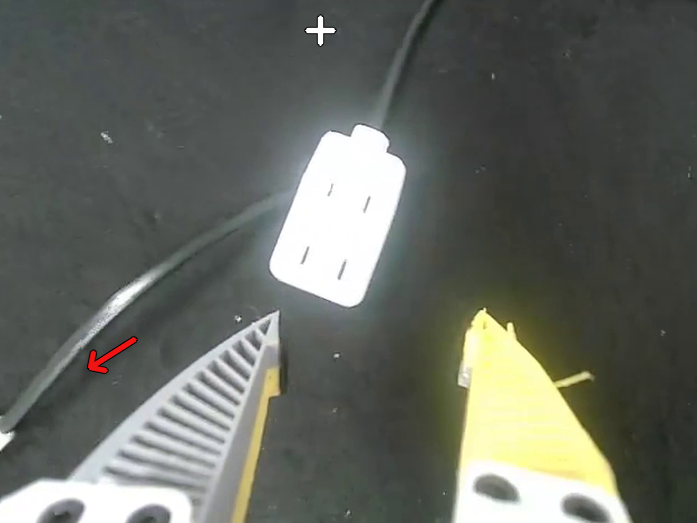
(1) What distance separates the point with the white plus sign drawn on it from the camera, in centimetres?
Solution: 18.1 centimetres
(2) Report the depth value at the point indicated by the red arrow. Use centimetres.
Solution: 17.2 centimetres
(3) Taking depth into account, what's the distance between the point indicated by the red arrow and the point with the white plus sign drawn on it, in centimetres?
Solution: 14.2 centimetres
